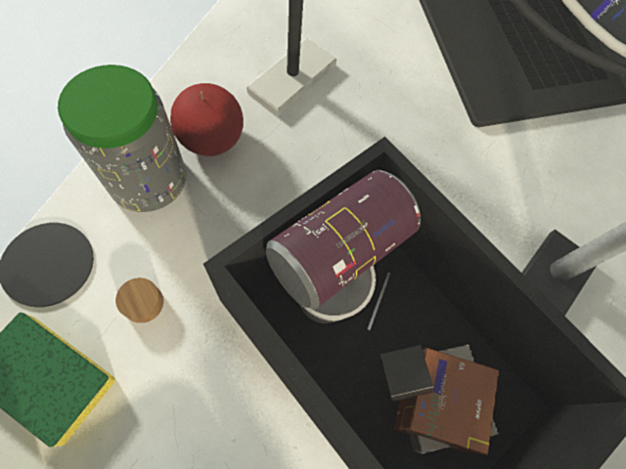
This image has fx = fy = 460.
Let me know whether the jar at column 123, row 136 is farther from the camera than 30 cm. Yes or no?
yes
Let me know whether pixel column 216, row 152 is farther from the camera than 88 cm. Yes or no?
no
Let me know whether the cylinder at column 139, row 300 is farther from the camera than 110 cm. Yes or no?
no
